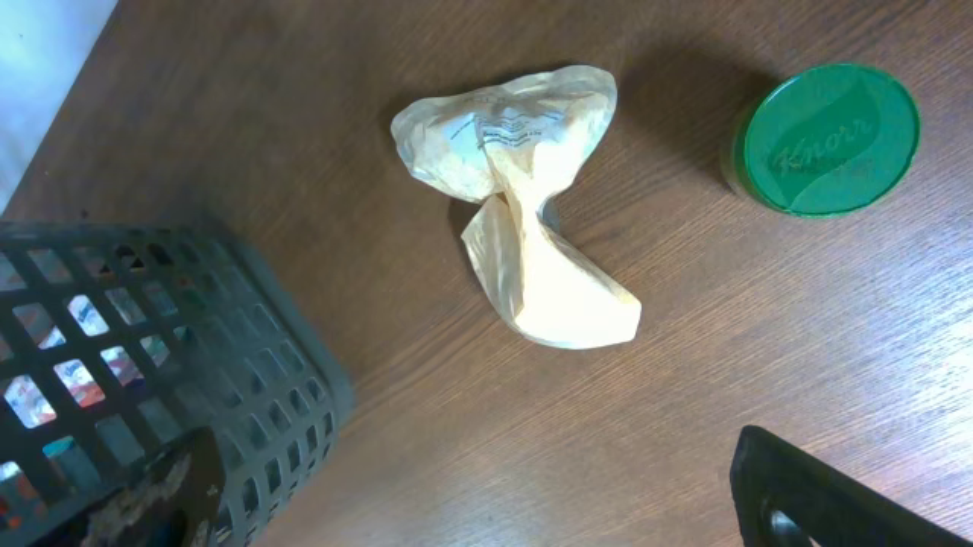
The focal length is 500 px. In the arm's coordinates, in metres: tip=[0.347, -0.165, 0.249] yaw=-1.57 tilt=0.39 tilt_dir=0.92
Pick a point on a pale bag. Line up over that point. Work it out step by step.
Pale bag: at (494, 143)
Spot straight below the gripper: (603, 253)
Gap right in the image ≈ -0.055 m
Gap up in the image ≈ 0.069 m
Image right, in the arm's axes = (cos(yaw), sin(yaw)) = (cos(-1.57), sin(-1.57)) = (0.001, -1.000)
Image up, in the arm's axes = (-sin(yaw), cos(yaw)) = (1.000, 0.001)
Move = gap right * image right + gap up * image up = -0.055 * (0.001, -1.000) + 0.069 * (1.000, 0.001) = (0.069, 0.055) m
Target = tip + move = (0.347, -0.165) + (0.069, 0.055) = (0.416, -0.110) m
Distance to move = sqrt(0.069^2 + 0.055^2) = 0.088 m
Lined up already (within 0.02 m)? 0.088 >= 0.02, so no
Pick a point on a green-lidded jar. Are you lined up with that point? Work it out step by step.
Green-lidded jar: at (818, 154)
Spot straight below the gripper: (603, 253)
Gap right in the image ≈ 0.098 m
Gap up in the image ≈ 0.062 m
Image right, in the arm's axes = (cos(yaw), sin(yaw)) = (cos(-1.57), sin(-1.57)) = (0.001, -1.000)
Image up, in the arm's axes = (-sin(yaw), cos(yaw)) = (1.000, 0.001)
Move = gap right * image right + gap up * image up = 0.098 * (0.001, -1.000) + 0.062 * (1.000, 0.001) = (0.062, -0.098) m
Target = tip + move = (0.347, -0.165) + (0.062, -0.098) = (0.409, -0.263) m
Distance to move = sqrt(0.062^2 + (-0.098)^2) = 0.116 m
Lined up (within 0.02 m)? 0.116 >= 0.02, so no
